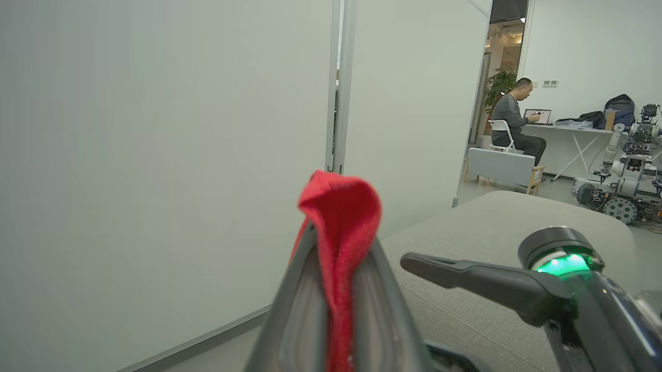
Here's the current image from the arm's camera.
Query: how far away is pixel (447, 298) from the camera in this shot
Result: 46.7 centimeters
Query: Estimate depth: pixel (121, 29).
Result: 40.9 centimeters
Query: So how far away from us is pixel (335, 126) in this picture?
Result: 80.5 centimeters
Query: As seen in the photo, which lies farther from the camera: pixel (160, 215) or pixel (457, 122)?
Result: pixel (457, 122)
Query: From where this photo was taken, how far away is pixel (243, 202)?
Result: 64.2 centimeters
